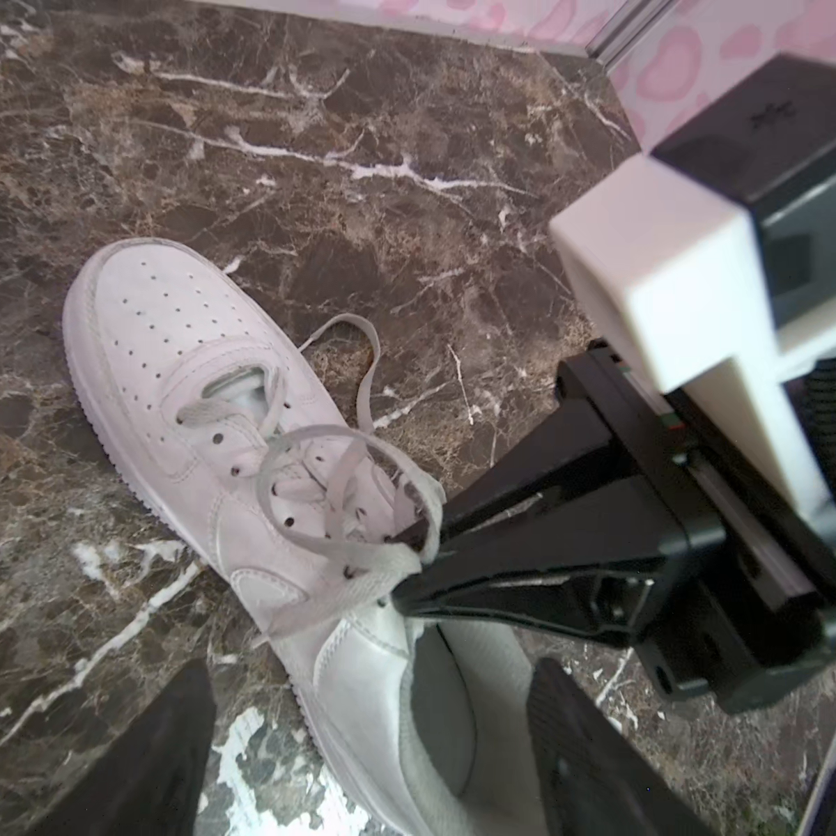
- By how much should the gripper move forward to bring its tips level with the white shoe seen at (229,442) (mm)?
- 88 mm
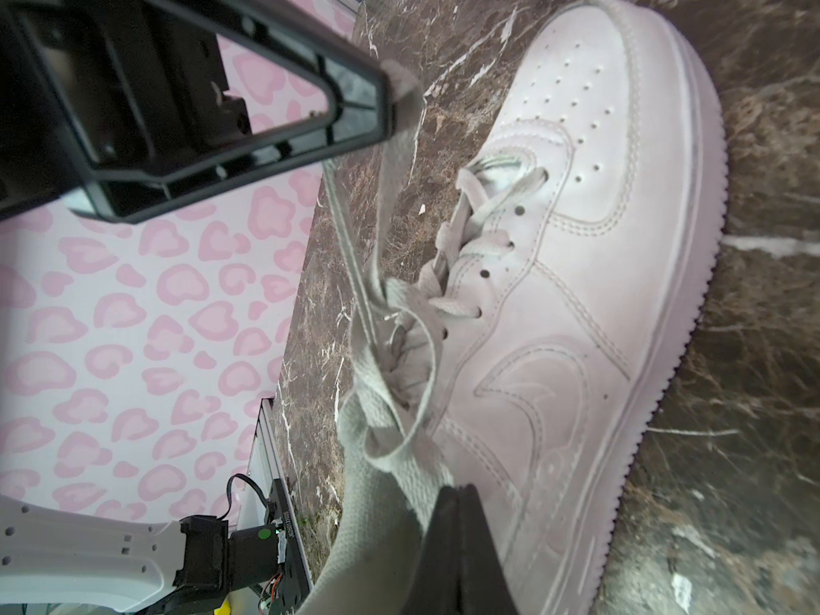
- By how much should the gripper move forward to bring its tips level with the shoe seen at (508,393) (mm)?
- 33 mm
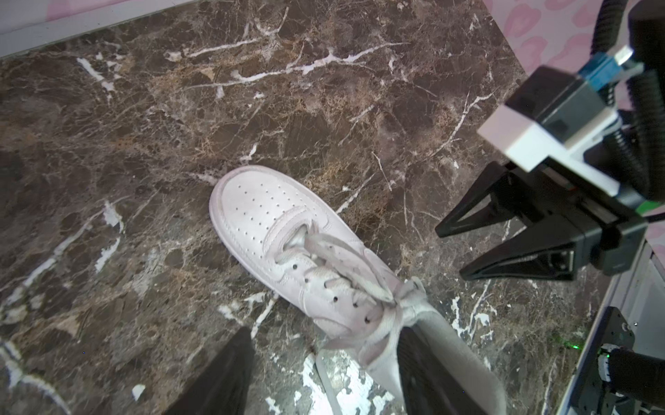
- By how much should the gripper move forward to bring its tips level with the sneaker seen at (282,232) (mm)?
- 99 mm
